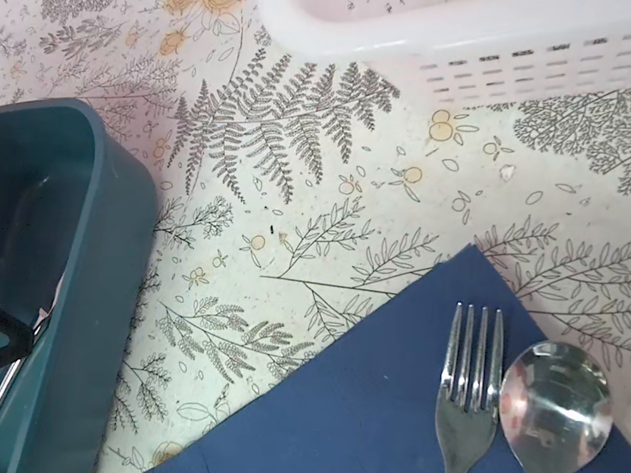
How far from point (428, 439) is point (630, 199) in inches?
4.78

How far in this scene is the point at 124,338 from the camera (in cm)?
27.4

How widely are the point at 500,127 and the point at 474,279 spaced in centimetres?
7.0

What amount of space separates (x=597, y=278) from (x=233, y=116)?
0.685 ft

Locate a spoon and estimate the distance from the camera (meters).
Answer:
(554, 402), 0.190 meters

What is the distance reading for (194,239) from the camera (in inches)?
11.45

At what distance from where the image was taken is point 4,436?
0.297 meters

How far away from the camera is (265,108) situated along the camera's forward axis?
30.0 centimetres

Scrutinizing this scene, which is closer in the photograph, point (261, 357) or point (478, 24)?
point (478, 24)

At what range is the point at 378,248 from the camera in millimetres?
247

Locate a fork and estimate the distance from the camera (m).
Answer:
[469, 398], 0.209 m

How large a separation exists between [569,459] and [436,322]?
6.5 cm

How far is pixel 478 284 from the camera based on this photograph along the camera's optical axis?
0.222 m

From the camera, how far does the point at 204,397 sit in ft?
0.842

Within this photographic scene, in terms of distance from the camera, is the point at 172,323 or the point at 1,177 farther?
the point at 1,177

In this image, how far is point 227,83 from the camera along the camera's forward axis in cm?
31.9

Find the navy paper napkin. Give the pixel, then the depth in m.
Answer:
[319, 420], 0.228 m

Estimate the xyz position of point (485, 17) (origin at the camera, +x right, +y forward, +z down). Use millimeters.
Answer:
(44, 140, -55)

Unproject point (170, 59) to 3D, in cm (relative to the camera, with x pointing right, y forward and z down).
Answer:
(-10.7, 34.8, -12.0)
